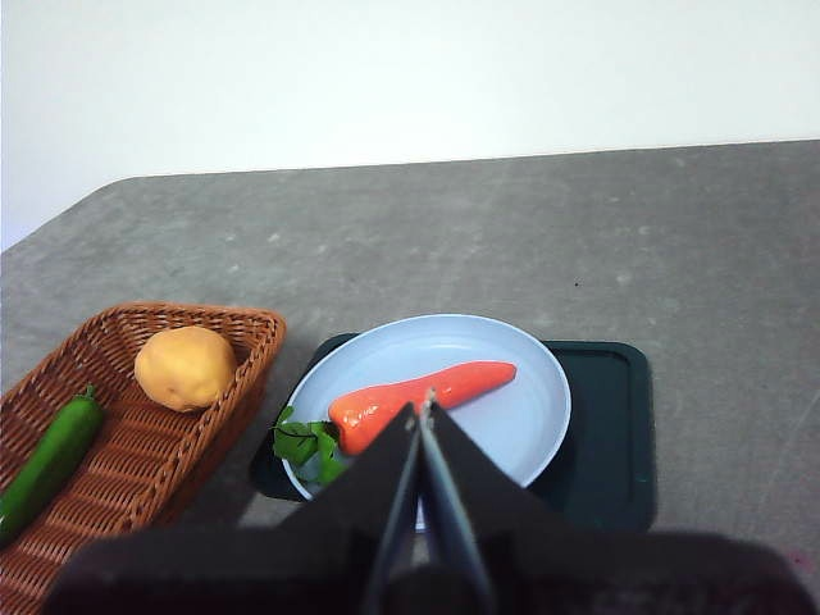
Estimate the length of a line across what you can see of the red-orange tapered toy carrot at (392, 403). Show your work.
Actual span ~ 11.3 cm
Edges: (339, 429), (482, 361)
Apparent span = sqrt((482 - 339)**2 + (429 - 361)**2) = 158 px
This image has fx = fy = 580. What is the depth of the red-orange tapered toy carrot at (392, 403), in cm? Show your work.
Distance = focal length * actual span / apparent span = 580 * 11.3 / 158 = 41.5 cm
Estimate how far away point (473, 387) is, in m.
0.407
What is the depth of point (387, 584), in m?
0.076
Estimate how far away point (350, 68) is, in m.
0.744
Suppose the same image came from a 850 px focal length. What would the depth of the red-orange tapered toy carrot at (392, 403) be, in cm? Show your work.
Distance = focal length * actual span / apparent span = 850 * 11.3 / 158 = 60.8 cm
